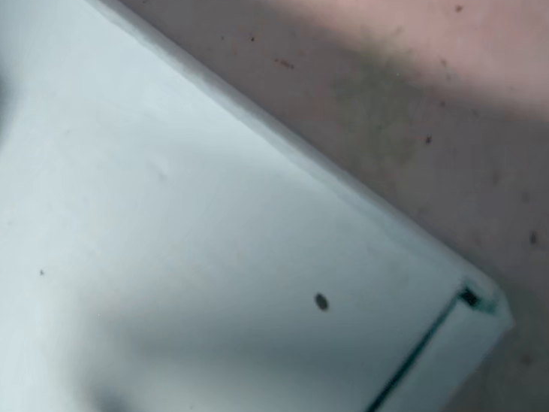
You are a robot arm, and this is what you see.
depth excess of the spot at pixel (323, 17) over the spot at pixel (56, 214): 2 centimeters
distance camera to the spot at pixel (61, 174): 12 centimeters
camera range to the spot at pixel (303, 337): 9 centimeters
